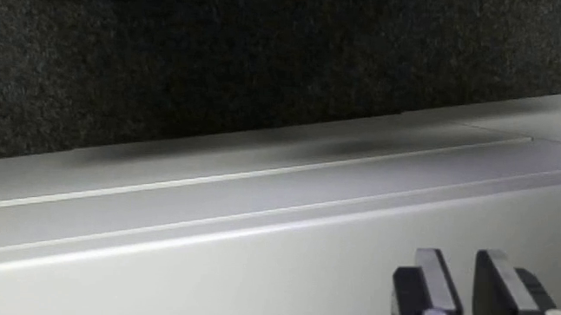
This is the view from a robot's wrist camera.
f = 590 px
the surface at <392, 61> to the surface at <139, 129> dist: 0.6 metres.
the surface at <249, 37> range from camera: 1.3 metres.
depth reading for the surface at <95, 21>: 1.2 metres.
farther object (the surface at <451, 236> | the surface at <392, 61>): The surface at <392, 61>.
